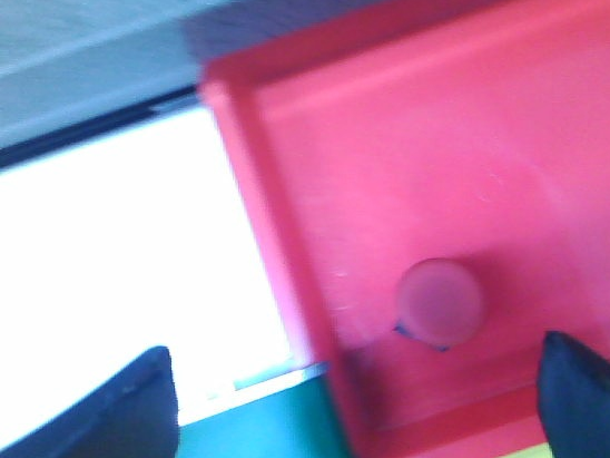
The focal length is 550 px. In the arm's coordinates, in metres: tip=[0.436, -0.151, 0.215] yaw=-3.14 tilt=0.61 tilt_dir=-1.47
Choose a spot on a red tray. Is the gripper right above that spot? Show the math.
Red tray: pixel (520, 136)
Where the gripper would land: (389, 376)
Offset right in the picture ≈ 0.080 m
Offset up in the picture ≈ 0.134 m
Picture right, in the arm's axes = (cos(yaw), sin(yaw)) = (cos(-3.14), sin(-3.14)) = (-1.000, -0.002)
Picture up, in the arm's axes = (-sin(yaw), cos(yaw)) = (0.002, -1.000)
Move = offset right · picture right + offset up · picture up = 0.080 · (-1.000, -0.002) + 0.134 · (0.002, -1.000) = (-0.080, -0.134) m
Target = tip + move = (0.436, -0.151) + (-0.080, -0.134) = (0.356, -0.285) m
Length of the move = √((-0.080)² + (-0.134)²) = 0.156 m
Lined up (within 0.02 m)? 0.156 ≥ 0.02, so no
